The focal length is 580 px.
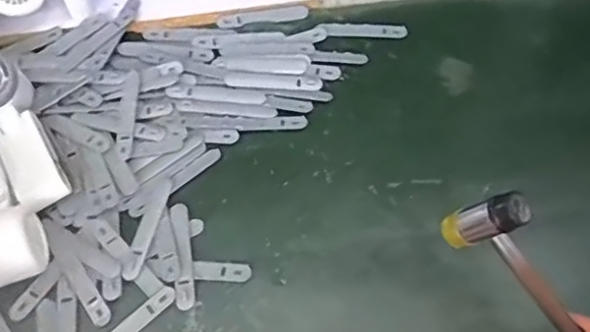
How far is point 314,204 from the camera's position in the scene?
525 millimetres

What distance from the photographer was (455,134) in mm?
547

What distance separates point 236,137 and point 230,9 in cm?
15.8

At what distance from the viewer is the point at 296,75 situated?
0.587 metres

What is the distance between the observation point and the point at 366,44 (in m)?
0.608

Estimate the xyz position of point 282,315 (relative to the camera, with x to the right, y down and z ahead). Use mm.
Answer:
(-10, 121, 473)

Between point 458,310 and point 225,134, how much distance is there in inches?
10.38

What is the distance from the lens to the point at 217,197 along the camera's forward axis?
0.531 metres

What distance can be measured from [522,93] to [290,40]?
244 millimetres

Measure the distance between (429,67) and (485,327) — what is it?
272 millimetres

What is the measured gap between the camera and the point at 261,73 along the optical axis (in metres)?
0.589

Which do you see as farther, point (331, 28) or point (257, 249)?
point (331, 28)

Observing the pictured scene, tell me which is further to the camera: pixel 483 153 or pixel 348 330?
pixel 483 153

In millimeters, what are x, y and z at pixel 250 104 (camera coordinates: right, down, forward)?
(-42, -59, 570)

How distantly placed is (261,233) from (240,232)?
0.019m

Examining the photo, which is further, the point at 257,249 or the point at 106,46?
the point at 106,46

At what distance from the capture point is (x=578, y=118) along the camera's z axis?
562mm

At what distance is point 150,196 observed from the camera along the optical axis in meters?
0.526

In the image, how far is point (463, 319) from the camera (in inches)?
17.89

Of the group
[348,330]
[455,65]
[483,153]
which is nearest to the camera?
[348,330]

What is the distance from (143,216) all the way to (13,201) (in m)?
0.105

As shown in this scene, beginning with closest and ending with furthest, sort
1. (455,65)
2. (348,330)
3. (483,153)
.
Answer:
1. (348,330)
2. (483,153)
3. (455,65)

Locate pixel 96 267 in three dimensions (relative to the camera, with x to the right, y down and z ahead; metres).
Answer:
(-0.163, 0.084, 0.495)
